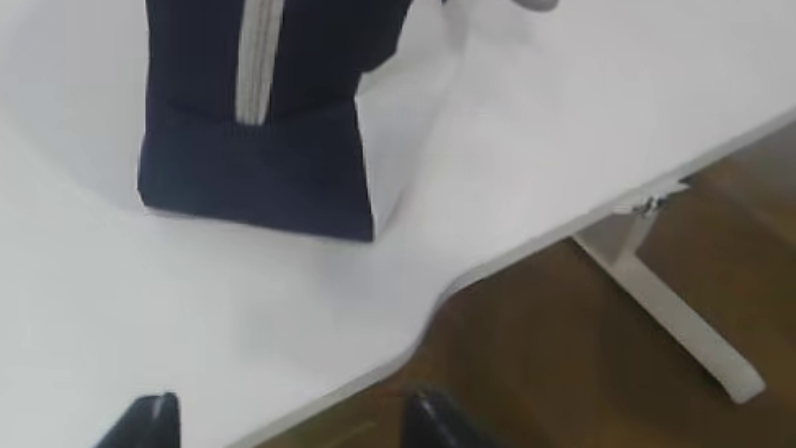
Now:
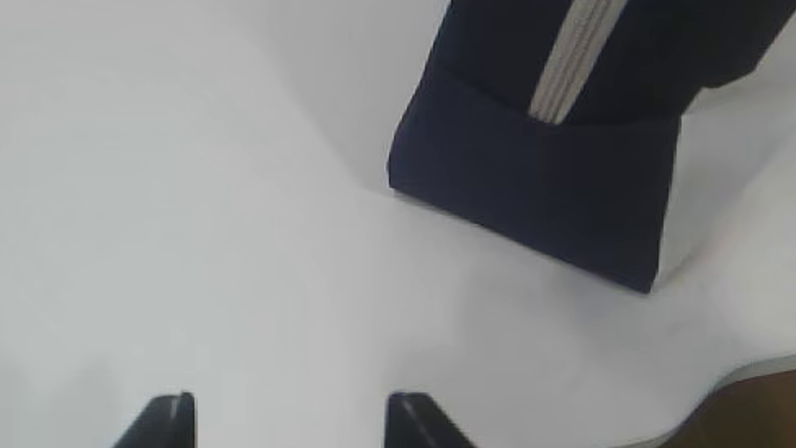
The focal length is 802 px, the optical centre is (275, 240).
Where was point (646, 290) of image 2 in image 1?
[370, 239]
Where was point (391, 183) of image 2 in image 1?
[145, 203]
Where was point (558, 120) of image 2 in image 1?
[260, 120]
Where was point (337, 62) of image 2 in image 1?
[70, 106]
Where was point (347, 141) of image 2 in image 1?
[97, 176]
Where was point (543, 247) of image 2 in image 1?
[283, 227]
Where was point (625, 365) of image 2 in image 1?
[366, 304]
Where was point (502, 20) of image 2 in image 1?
[193, 48]
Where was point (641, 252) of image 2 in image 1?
[357, 211]
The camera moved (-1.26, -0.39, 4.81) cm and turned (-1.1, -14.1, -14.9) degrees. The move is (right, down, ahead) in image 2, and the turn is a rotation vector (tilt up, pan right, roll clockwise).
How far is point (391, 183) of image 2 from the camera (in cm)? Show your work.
Same point in image 1: (145, 203)
Lens distortion: small
With the camera's turn undone = (145, 203) rotated by (1.1, 14.1, 14.9) degrees = (357, 182)
Disparity in x = 357 - 391 = -34 px
Pixels from centre = 357 - 275 = 82 px
Depth = (focal length × move right - pixels from centre × move ahead) / disparity = (802 × (-1.26) - 82 × 4.81) / (-34) = (-1010.52 - 394.42) / (-34) = -1404.94 / (-34) = 41.3 cm
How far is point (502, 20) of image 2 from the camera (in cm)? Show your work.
Same point in image 1: (193, 48)
Lens distortion: small
With the camera's turn undone = (193, 48) rotated by (1.1, 14.1, 14.9) degrees = (445, 40)
Disparity in x = 445 - 502 = -57 px
Pixels from centre = 445 - 275 = 170 px
Depth = (focal length × move right - pixels from centre × move ahead) / disparity = (802 × (-1.26) - 170 × 4.81) / (-57) = (-1010.52 - 817.7) / (-57) = -1828.22 / (-57) = 32.1 cm
